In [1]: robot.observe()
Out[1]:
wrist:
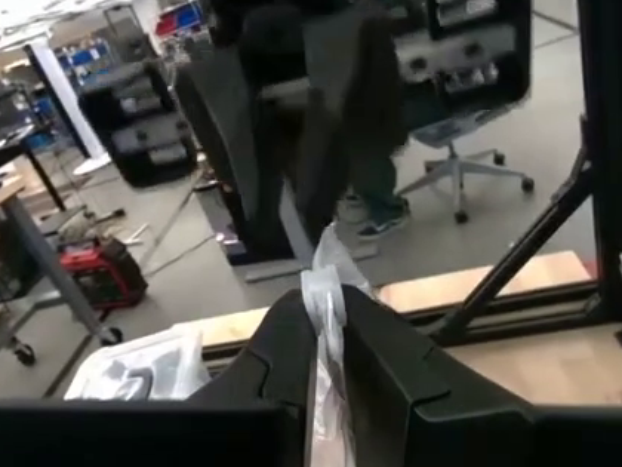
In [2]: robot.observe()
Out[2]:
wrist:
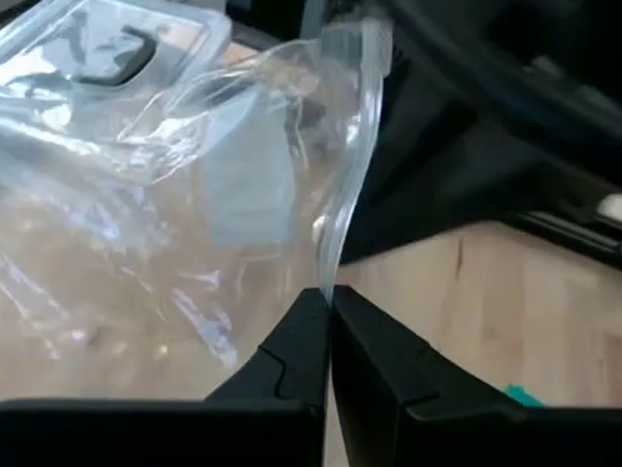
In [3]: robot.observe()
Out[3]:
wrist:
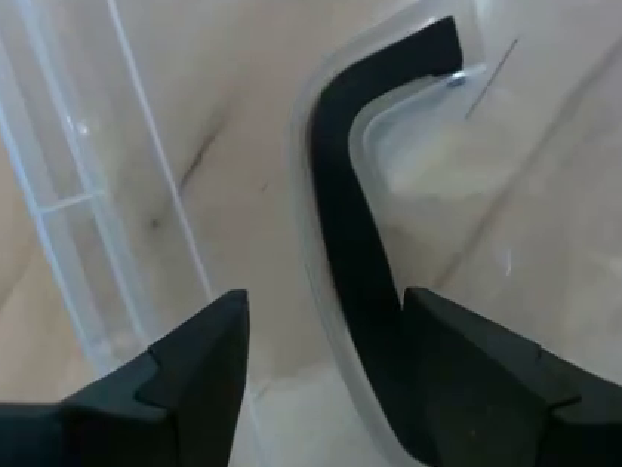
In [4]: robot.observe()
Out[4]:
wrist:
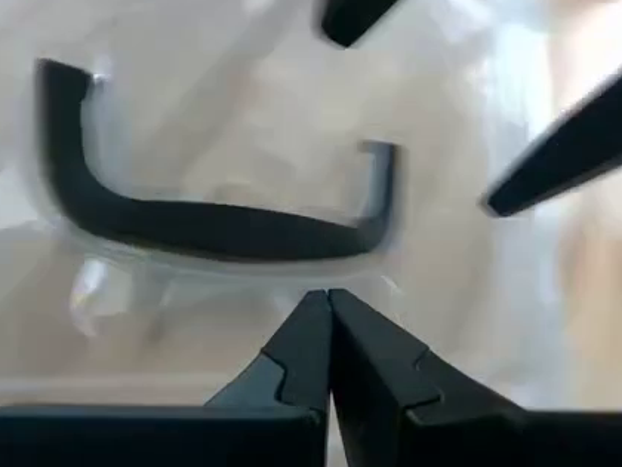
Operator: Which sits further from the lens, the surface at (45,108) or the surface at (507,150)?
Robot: the surface at (507,150)
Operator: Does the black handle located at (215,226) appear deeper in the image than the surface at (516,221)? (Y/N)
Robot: N
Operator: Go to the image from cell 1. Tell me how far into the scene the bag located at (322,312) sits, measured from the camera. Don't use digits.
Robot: ten centimetres
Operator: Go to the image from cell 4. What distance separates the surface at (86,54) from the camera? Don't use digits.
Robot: twelve centimetres
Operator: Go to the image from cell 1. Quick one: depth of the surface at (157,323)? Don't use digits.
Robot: two hundred fifty-one centimetres
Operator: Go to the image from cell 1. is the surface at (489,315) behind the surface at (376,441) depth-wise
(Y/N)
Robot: Y
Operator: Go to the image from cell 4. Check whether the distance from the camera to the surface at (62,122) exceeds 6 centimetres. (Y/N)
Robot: Y
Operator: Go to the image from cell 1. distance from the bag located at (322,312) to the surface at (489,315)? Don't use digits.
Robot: seventy centimetres
